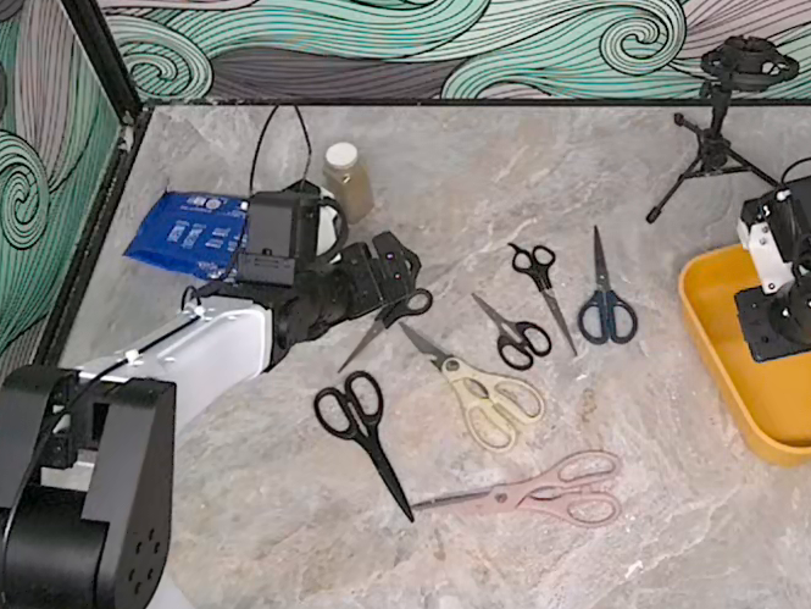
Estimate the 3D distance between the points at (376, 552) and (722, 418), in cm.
37.9
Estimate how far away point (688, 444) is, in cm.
92.3
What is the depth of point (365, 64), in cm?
123.3
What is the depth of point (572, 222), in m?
1.105
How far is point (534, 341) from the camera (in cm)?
100.0
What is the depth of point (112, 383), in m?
0.500
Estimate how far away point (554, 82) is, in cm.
126.8
